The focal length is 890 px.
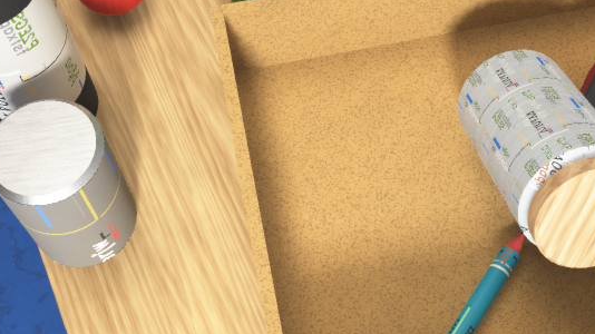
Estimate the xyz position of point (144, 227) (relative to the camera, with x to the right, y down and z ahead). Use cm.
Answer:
(-10.9, 4.3, 63.0)

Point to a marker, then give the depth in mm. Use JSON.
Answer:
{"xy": [474, 312], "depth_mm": 576}

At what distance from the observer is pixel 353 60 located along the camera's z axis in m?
0.685

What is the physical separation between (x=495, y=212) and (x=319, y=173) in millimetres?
125

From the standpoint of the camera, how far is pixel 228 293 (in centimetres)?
60.5

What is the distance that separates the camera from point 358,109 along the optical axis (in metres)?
0.665

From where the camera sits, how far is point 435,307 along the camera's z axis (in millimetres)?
593

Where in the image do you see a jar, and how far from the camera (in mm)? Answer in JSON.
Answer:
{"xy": [555, 160], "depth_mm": 498}

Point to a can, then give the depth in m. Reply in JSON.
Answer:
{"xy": [61, 182], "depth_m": 0.525}

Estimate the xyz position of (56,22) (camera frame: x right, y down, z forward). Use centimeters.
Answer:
(-15.7, -9.4, 57.6)

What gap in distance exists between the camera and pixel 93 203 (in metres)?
0.548

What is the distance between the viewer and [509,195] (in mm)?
526

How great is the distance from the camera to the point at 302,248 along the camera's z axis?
0.615 m

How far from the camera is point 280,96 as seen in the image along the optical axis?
0.673 meters
